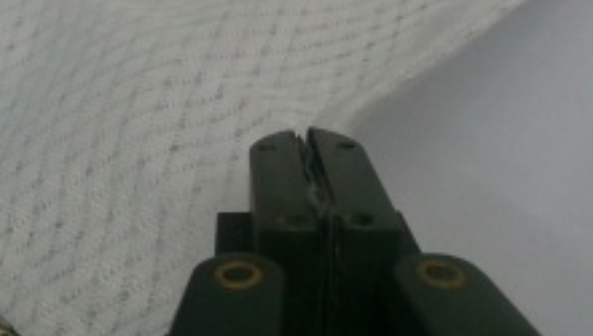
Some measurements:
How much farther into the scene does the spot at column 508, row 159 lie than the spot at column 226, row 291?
94 millimeters
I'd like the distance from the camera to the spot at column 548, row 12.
184 millimeters
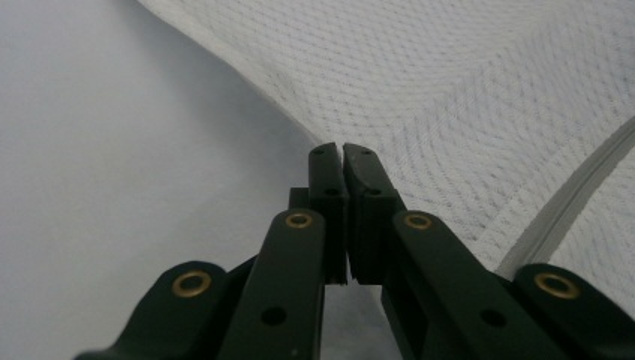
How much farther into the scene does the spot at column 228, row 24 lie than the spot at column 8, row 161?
33 millimeters
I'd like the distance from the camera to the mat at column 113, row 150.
139 millimeters
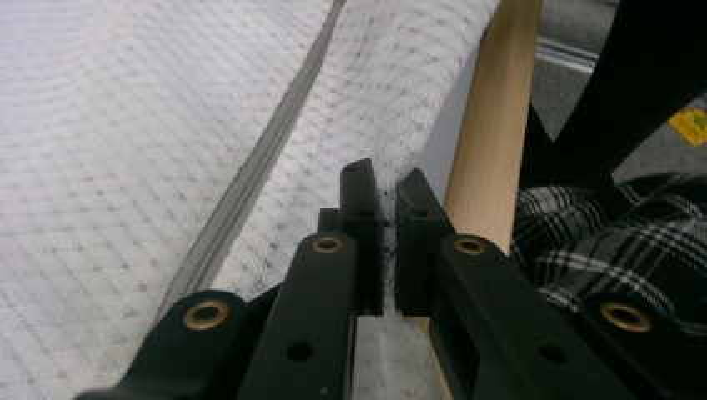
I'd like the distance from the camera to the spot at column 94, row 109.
133 millimeters
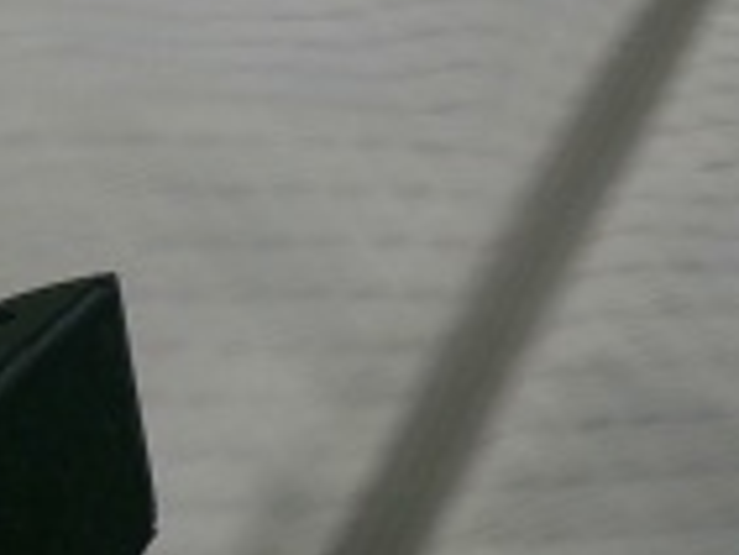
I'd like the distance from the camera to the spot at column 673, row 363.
144 millimeters
